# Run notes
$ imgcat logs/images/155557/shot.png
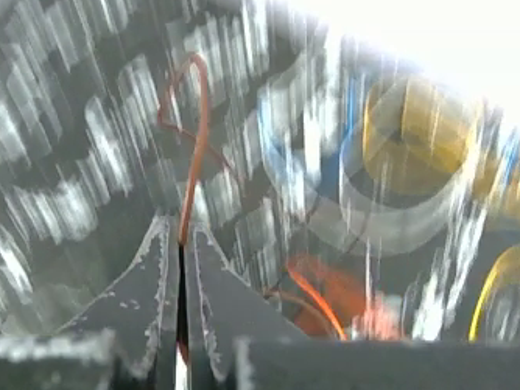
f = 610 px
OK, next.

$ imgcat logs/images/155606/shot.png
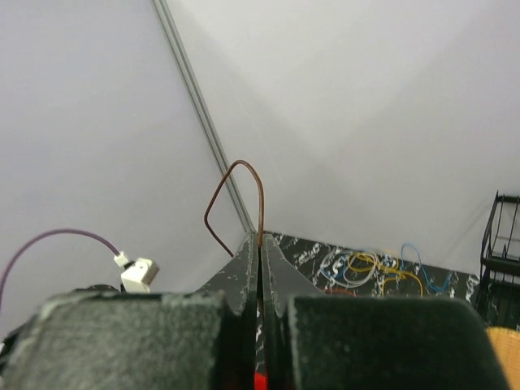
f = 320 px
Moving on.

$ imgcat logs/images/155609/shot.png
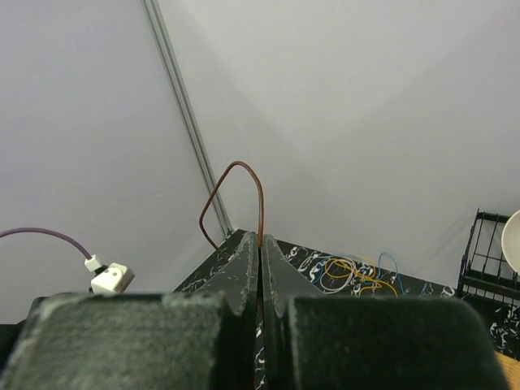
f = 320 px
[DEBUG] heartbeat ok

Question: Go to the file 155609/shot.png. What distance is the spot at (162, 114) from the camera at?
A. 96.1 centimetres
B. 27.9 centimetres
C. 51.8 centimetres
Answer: A

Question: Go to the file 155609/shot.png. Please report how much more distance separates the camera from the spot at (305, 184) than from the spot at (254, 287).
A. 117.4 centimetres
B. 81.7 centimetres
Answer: B

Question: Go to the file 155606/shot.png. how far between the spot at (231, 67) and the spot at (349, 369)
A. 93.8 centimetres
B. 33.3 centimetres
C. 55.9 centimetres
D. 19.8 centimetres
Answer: A

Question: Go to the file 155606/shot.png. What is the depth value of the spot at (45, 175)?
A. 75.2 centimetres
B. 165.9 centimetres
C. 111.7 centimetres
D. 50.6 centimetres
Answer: A

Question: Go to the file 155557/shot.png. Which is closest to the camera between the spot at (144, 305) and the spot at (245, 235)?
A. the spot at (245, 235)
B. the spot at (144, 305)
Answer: B

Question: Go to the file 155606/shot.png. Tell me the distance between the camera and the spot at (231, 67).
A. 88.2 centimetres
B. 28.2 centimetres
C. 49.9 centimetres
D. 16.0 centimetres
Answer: A

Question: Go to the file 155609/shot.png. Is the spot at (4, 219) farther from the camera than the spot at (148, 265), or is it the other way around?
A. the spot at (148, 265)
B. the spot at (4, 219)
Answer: A

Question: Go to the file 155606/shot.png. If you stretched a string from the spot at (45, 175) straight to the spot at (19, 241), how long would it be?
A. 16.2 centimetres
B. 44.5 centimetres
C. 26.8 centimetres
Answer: A

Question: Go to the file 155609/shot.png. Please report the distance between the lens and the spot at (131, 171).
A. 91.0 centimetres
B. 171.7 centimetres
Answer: A

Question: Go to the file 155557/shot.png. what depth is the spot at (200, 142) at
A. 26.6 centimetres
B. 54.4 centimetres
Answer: B

